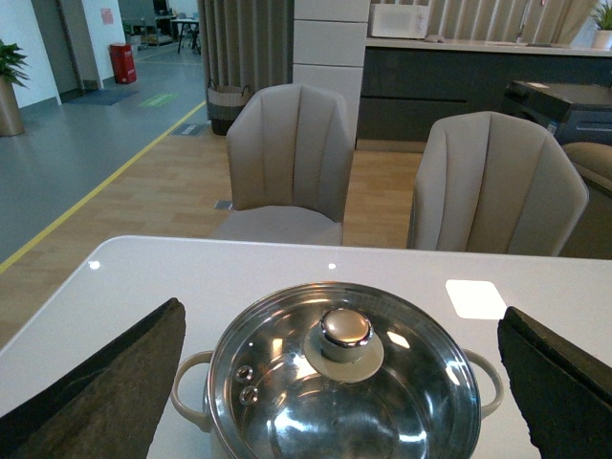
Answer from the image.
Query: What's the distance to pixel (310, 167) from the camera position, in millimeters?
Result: Maybe 1479 millimetres.
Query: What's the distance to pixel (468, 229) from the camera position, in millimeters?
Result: Maybe 1198 millimetres.
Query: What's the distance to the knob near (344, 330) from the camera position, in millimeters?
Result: Maybe 310 millimetres.
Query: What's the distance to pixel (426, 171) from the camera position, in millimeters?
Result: Maybe 1080 millimetres.
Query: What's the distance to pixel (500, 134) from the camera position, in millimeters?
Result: Maybe 1118 millimetres.
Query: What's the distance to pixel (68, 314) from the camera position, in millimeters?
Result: Maybe 606 millimetres.
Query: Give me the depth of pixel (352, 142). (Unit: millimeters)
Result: 1340 millimetres.
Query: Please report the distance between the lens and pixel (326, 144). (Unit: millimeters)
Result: About 1407 millimetres from the camera.
